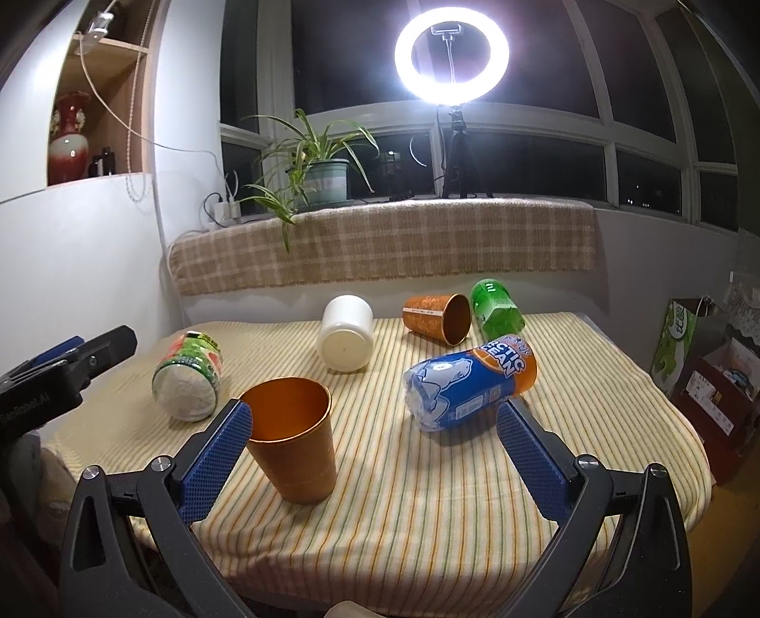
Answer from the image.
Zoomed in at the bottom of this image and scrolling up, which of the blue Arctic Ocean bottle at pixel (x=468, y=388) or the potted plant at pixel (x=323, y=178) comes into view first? the blue Arctic Ocean bottle
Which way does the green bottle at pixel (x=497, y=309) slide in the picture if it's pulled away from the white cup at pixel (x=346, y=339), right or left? right
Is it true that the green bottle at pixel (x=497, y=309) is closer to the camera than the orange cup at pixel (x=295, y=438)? no
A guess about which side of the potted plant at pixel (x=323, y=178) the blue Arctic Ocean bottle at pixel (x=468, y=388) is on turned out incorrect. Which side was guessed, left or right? left
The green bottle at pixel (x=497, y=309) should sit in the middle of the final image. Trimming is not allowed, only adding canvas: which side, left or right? right
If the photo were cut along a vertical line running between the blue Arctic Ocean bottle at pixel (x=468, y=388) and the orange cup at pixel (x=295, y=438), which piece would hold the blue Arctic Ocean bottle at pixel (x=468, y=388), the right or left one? right
